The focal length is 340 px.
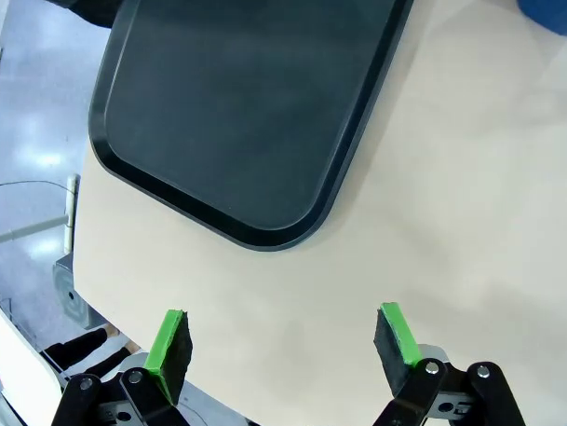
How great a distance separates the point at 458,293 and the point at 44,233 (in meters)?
2.312

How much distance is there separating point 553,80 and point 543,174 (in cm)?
7.1

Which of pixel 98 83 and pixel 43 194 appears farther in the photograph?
pixel 43 194

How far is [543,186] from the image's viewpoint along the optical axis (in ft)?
0.627

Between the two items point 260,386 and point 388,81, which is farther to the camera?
point 260,386

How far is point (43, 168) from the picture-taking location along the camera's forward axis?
167.2 cm

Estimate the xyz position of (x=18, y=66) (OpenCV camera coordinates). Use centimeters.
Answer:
(-192.4, -108.0, 172.7)

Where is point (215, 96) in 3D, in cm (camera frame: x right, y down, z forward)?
(-5.5, -9.5, 26.1)

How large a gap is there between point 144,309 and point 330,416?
0.228m

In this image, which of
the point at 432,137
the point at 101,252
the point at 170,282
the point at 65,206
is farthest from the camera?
the point at 65,206

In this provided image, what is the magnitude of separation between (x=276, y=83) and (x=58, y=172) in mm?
1890

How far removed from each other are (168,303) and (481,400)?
312 millimetres

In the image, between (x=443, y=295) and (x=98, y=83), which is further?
(x=98, y=83)

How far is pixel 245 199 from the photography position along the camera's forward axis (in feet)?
0.882

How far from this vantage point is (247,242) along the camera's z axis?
26.1 cm

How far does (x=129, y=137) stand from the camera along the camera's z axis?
0.301 meters

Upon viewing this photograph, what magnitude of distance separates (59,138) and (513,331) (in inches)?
80.67

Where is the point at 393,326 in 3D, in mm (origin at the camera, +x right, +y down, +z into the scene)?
(40, 41, 113)

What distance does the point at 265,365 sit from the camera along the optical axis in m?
0.300

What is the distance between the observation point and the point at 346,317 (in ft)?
0.861

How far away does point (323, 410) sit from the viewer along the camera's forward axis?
28.9 cm

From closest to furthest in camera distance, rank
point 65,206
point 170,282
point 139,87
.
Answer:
1. point 139,87
2. point 170,282
3. point 65,206

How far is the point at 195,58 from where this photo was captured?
261 millimetres
